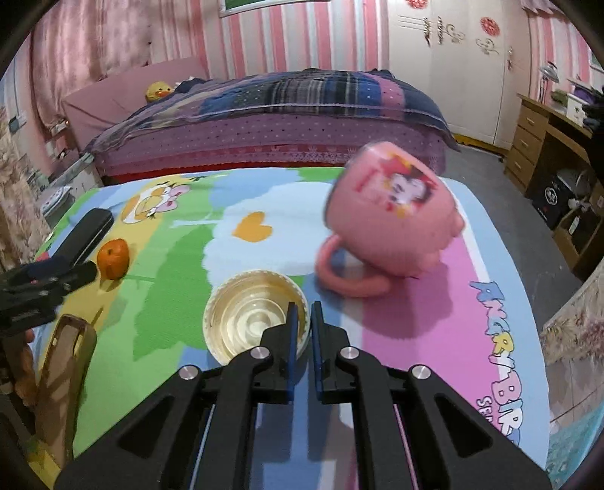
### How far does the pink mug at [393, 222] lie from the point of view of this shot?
11.7 centimetres

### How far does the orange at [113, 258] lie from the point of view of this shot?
16.0 centimetres

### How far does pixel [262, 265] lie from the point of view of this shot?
17.0 centimetres

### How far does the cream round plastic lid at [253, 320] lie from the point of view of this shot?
12.3 centimetres

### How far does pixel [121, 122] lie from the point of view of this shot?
128.2 centimetres

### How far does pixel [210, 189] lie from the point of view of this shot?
24.1 centimetres

